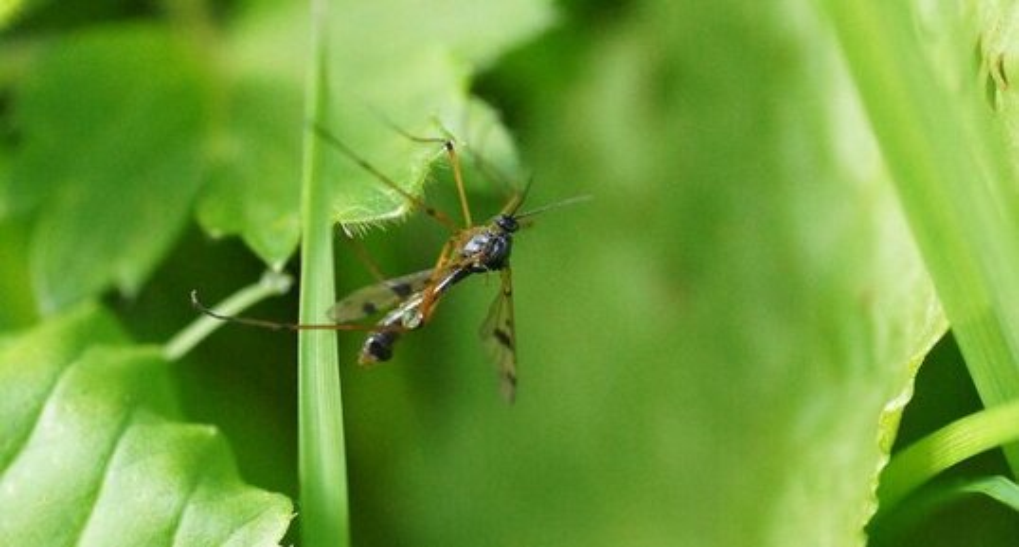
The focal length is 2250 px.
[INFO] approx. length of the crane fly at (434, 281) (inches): 0.7
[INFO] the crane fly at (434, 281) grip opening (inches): 0.5
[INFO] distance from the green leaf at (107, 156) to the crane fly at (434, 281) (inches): 0.8
